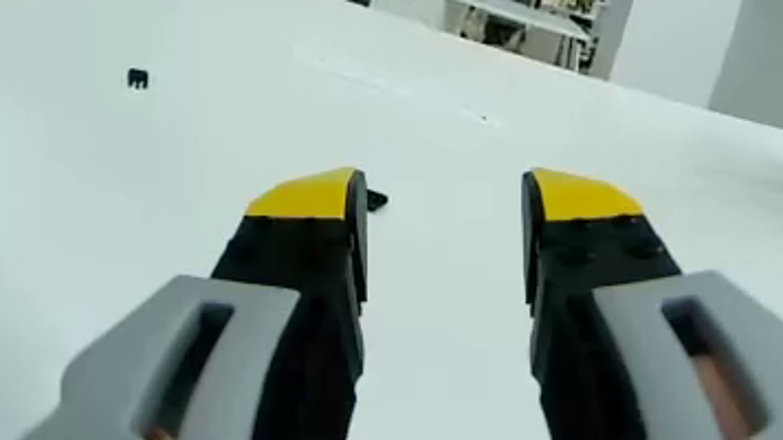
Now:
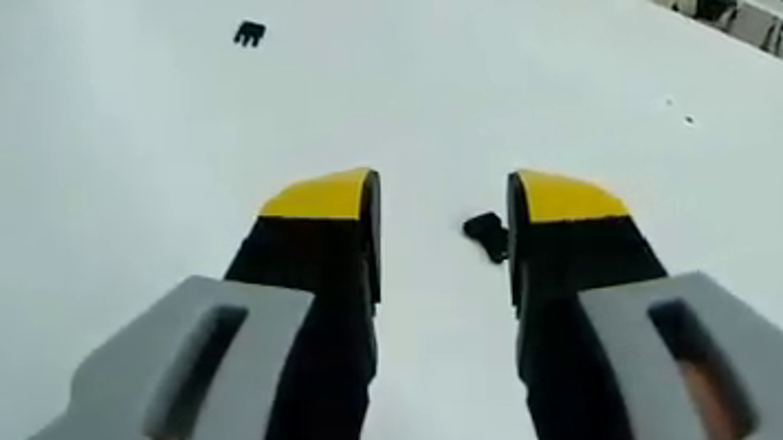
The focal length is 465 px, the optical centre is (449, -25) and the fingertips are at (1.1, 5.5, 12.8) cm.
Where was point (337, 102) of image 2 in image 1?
[226, 130]
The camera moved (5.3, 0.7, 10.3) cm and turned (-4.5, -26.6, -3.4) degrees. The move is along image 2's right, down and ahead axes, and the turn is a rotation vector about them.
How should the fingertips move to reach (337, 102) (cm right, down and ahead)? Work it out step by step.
In image 1: (226, 130)
Lens distortion: too large to triangulate
Depth by eye ≈ 28.1 cm
Right of the camera ≈ -7.1 cm
Down from the camera ≈ 8.0 cm
From the fingertips = (right, down, depth) − fingertips = (-7.1, 8.0, 28.1) − (1.1, 5.5, 12.8) = (-8.2, 2.5, 15.3) cm
Between the fingers? no
